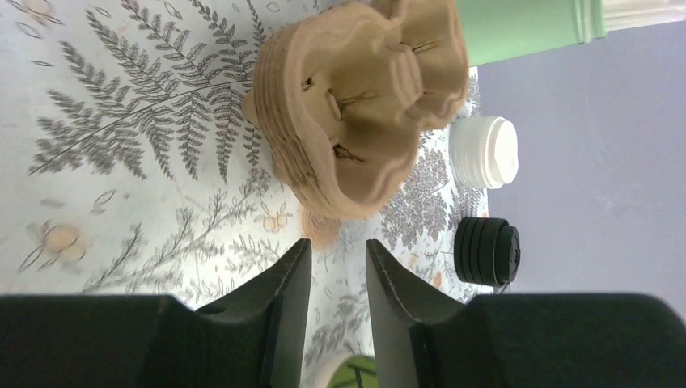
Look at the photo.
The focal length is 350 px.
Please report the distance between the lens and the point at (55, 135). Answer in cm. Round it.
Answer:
Roughly 14 cm.
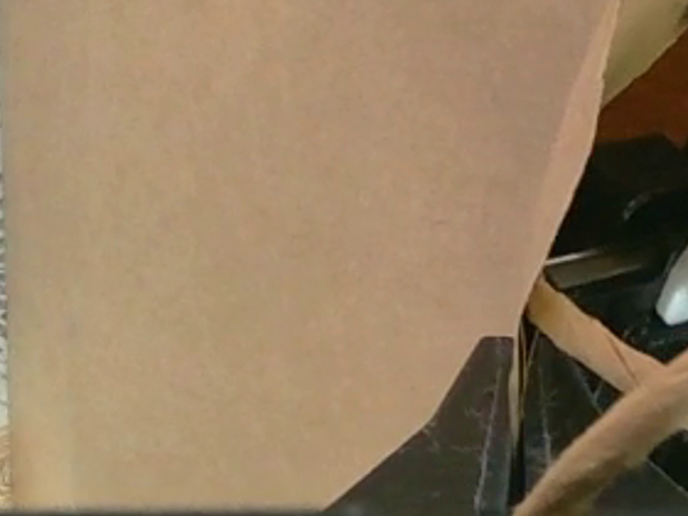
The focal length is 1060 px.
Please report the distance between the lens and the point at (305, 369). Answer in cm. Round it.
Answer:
Roughly 20 cm.
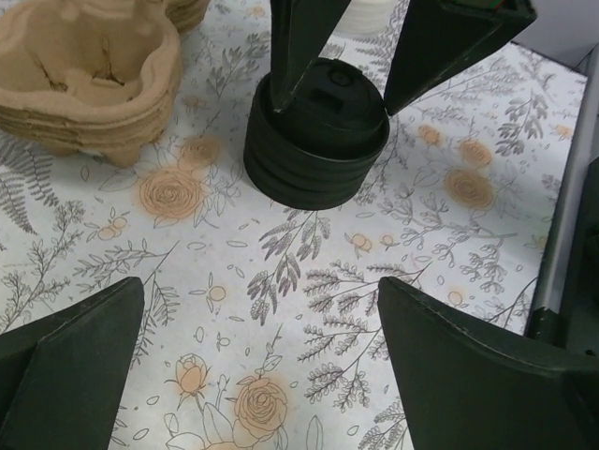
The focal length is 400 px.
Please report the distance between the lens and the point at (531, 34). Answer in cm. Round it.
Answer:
Roughly 50 cm.
